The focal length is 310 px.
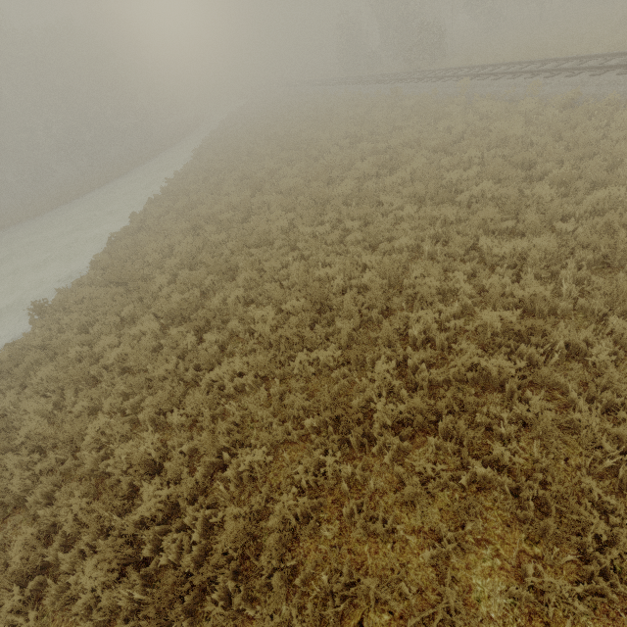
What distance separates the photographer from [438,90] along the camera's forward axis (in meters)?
18.5

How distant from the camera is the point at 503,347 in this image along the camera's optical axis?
538cm

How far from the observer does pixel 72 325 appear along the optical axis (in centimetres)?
1007

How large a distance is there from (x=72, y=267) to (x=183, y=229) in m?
7.91

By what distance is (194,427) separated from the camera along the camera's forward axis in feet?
19.0

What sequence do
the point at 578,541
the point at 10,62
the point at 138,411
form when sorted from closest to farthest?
the point at 578,541
the point at 138,411
the point at 10,62

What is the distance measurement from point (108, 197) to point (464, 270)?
32666mm

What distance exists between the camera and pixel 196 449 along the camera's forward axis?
580 centimetres

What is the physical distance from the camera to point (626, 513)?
11.7 feet

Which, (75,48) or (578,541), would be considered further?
(75,48)

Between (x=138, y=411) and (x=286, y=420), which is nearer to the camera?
(x=286, y=420)

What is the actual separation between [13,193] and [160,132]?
24.1m

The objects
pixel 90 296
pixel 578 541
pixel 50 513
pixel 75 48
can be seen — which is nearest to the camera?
pixel 578 541

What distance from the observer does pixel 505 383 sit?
16.3 feet

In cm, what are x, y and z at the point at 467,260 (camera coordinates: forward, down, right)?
(741, -126, 365)

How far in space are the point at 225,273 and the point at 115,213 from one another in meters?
19.0

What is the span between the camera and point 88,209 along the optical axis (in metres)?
27.5

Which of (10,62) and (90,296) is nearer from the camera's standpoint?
(90,296)

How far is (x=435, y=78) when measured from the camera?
791 inches

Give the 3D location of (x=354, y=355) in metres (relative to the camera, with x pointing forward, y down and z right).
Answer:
(5.81, 0.77, 0.75)
